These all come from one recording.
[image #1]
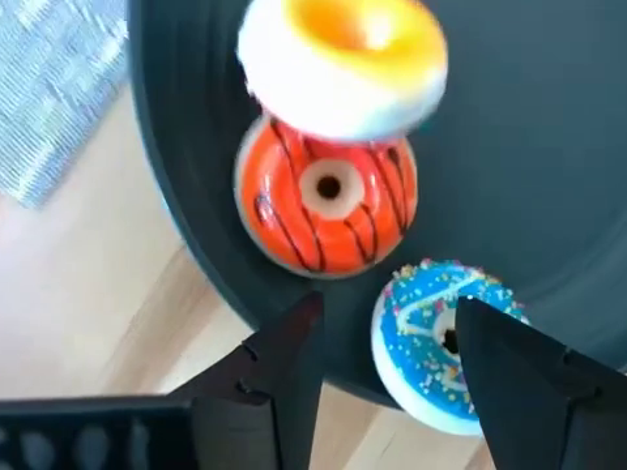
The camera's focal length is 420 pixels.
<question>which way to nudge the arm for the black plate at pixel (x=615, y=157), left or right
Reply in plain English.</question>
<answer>With respect to the fingers, the black plate at pixel (x=615, y=157) is located on the right.</answer>
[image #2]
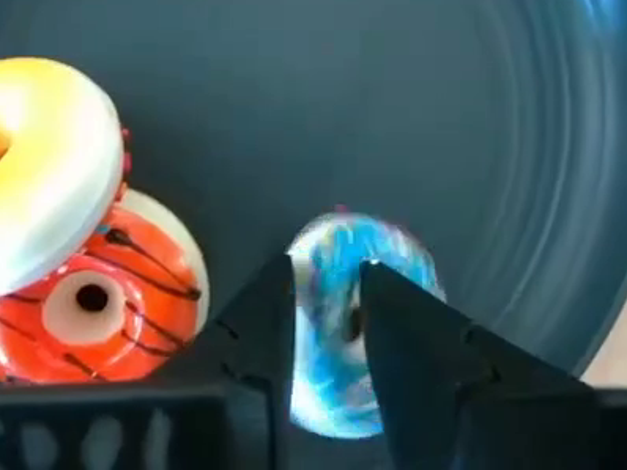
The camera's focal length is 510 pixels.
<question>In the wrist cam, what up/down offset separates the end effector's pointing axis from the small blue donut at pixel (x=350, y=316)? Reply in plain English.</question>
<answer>Relative to where the jaws point in the wrist view, the small blue donut at pixel (x=350, y=316) is 6 mm down.</answer>
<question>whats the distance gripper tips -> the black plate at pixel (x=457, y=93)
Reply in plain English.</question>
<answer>The Euclidean distance from the gripper fingertips to the black plate at pixel (x=457, y=93) is 91 mm.</answer>
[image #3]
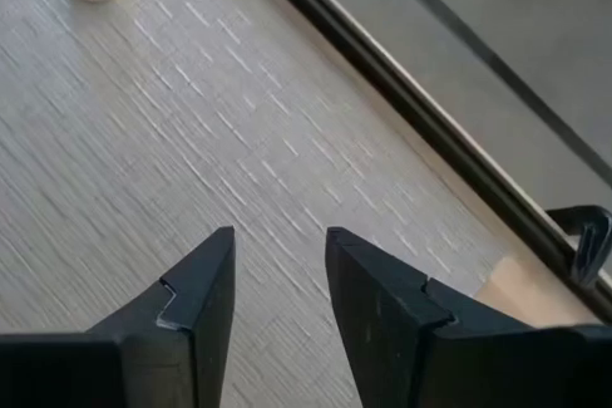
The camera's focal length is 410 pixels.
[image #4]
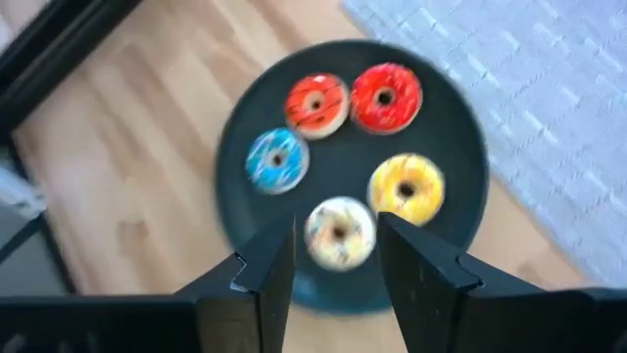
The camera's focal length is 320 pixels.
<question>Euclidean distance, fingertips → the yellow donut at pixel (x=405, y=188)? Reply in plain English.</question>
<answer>The gap from the gripper tips to the yellow donut at pixel (x=405, y=188) is around 124 mm.</answer>
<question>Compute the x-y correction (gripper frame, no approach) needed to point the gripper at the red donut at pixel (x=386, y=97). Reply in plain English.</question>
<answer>Aiming the tool tip at the red donut at pixel (x=386, y=97) without moving forward requires 42 mm right and 28 mm up.</answer>
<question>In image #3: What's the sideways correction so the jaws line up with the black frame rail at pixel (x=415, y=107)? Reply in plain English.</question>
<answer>The lateral offset of the black frame rail at pixel (x=415, y=107) from the gripper fingertips is 140 mm right.</answer>
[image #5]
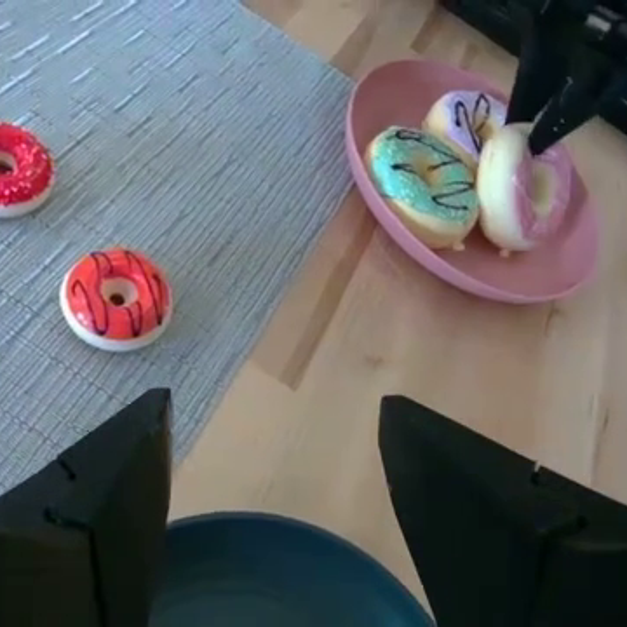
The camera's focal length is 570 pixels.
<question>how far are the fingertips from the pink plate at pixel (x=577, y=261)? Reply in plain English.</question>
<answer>The straight-line distance between the gripper tips and the pink plate at pixel (x=577, y=261) is 370 mm.</answer>
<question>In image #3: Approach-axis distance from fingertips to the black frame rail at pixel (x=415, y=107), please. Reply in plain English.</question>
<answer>Projected onto the approach axis, the distance from the fingertips to the black frame rail at pixel (x=415, y=107) comes to 280 mm.</answer>
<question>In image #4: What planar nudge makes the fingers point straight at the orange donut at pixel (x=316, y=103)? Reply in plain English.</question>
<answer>Lining the jaws up with the orange donut at pixel (x=316, y=103) requires a translation of 8 mm left and 22 mm up.</answer>
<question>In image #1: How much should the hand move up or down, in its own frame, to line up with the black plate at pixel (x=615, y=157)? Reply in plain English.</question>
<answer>In the wrist view, the vertical jog that puts the tool tip in line with the black plate at pixel (x=615, y=157) is 28 mm up.</answer>
